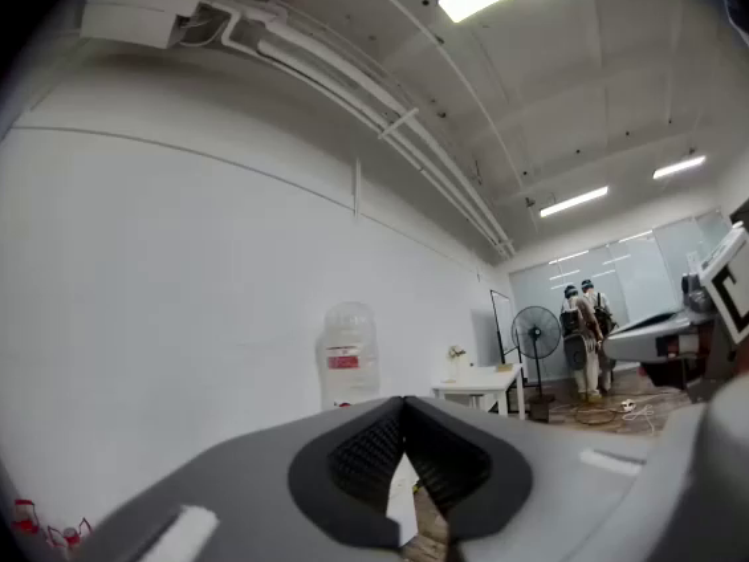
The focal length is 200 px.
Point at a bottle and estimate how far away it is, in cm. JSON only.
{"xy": [353, 379], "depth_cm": 82.7}
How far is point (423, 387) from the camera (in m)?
1.510
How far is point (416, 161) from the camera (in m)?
1.598
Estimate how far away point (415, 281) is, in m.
1.767
